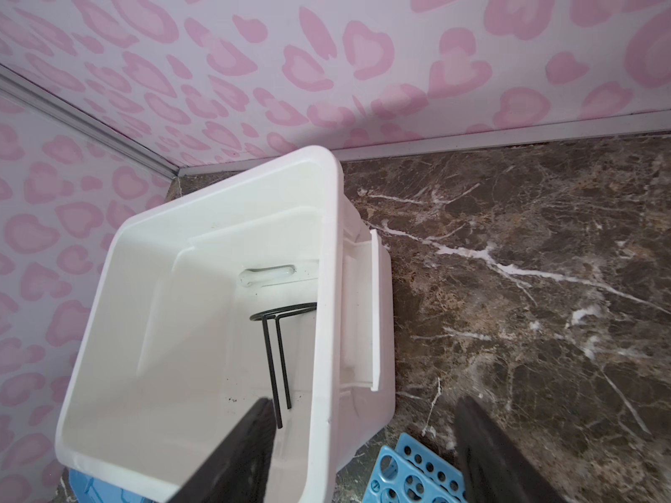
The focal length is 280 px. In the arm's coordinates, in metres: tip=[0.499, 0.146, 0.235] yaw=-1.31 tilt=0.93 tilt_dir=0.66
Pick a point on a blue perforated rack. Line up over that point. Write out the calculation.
Blue perforated rack: at (411, 475)
Where the gripper would land: (464, 381)
Error right in the image ≈ -0.041 m
Error up in the image ≈ -0.066 m
Image right, in the arm's axes = (cos(yaw), sin(yaw)) = (cos(-1.31), sin(-1.31)) = (0.258, -0.966)
Image up, in the arm's axes = (-sin(yaw), cos(yaw)) = (0.966, 0.258)
Move = error right * image right + error up * image up = -0.041 * (0.258, -0.966) + (-0.066) * (0.966, 0.258) = (-0.074, 0.023) m
Target = tip + move = (0.499, 0.146) + (-0.074, 0.023) = (0.425, 0.169) m
Distance to move = sqrt((-0.074)^2 + 0.023^2) = 0.077 m
Lined up before the move (within 0.02 m)? 0.077 >= 0.02, so no
